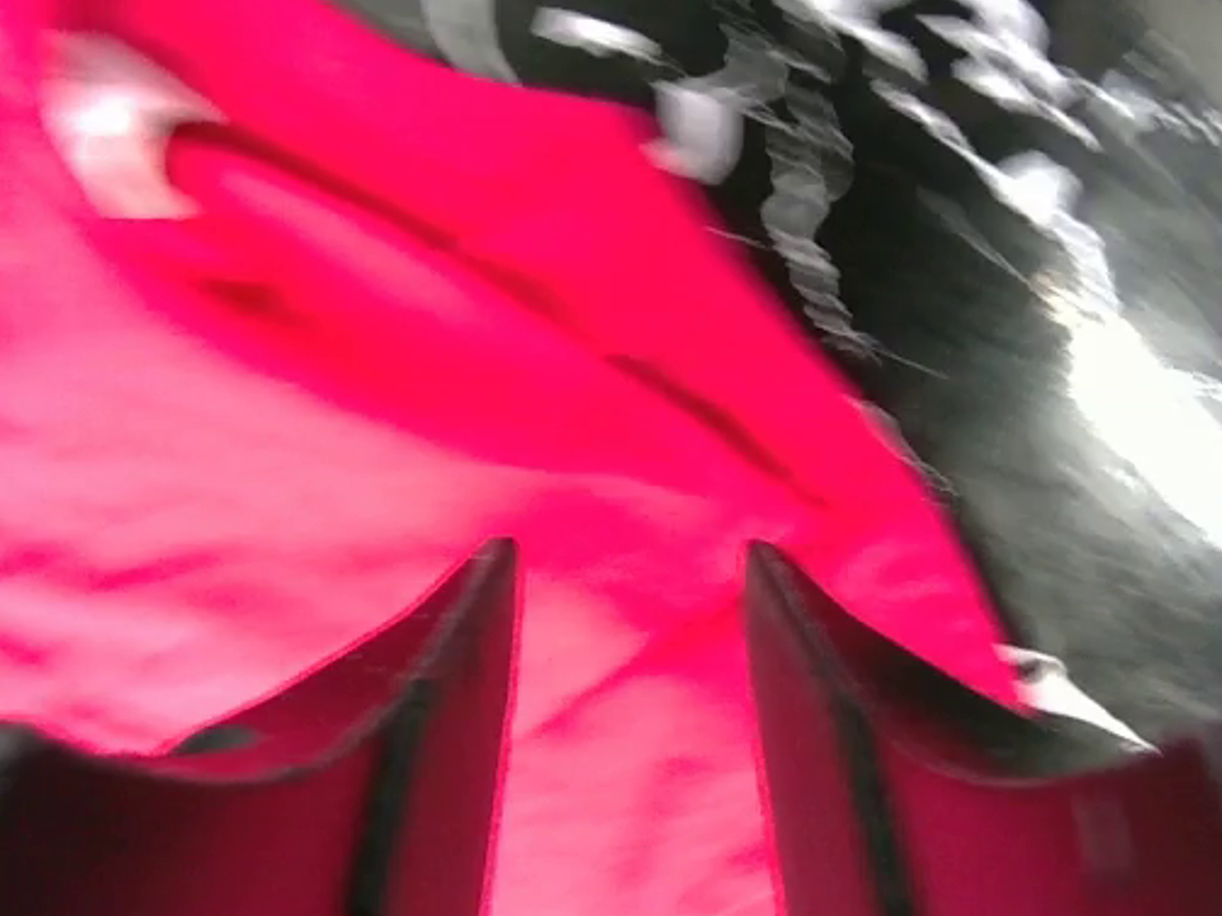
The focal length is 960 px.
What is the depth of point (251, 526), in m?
0.198
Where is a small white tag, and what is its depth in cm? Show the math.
Position in the image: (108, 122)
Endpoints: (105, 212), (145, 60)
Apparent span = sqrt((145 - 105)^2 + (212 - 60)^2) = 157 px
Real span ≈ 2.9 cm
Distance from the camera = focal length * real span / apparent span = 960 * 2.9 / 157 = 17.7 cm
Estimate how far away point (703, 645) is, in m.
0.180
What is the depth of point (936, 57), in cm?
13.3
